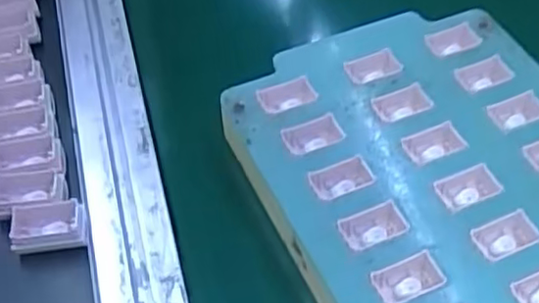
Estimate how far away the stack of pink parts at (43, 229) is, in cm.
31.5
